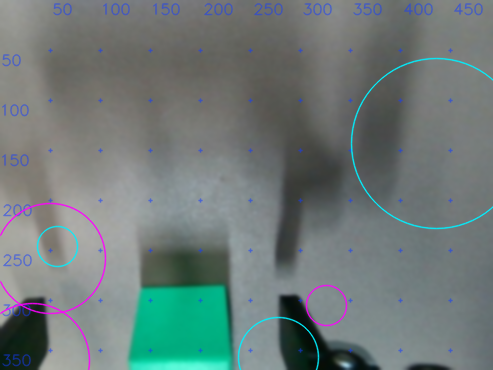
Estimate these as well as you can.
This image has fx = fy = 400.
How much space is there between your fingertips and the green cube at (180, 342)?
I estimate 28 millimeters.
